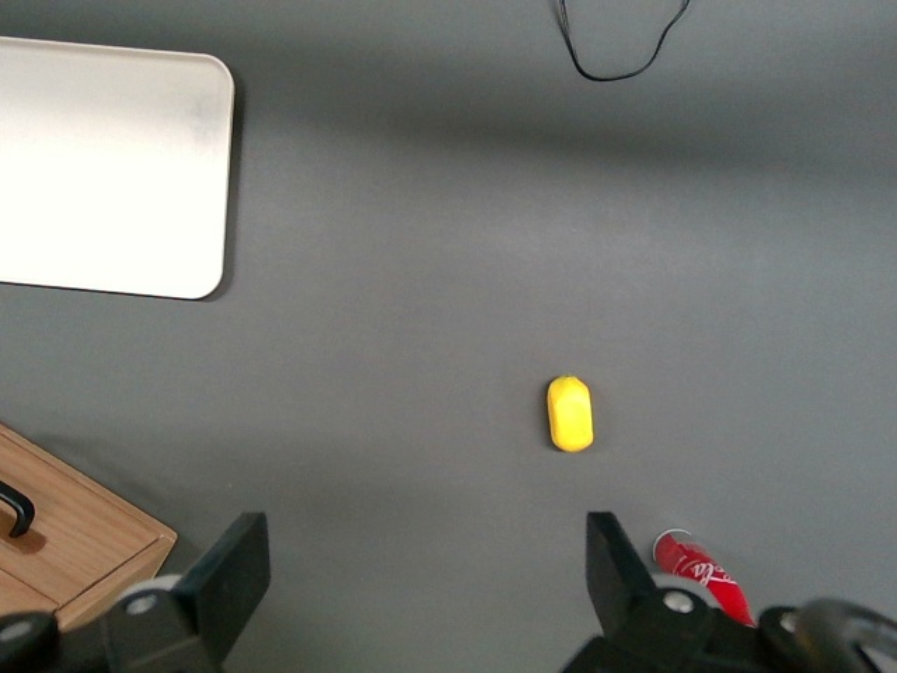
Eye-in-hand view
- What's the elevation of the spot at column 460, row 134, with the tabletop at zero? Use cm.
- 0.0 cm.
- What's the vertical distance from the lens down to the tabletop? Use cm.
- 60.8 cm.
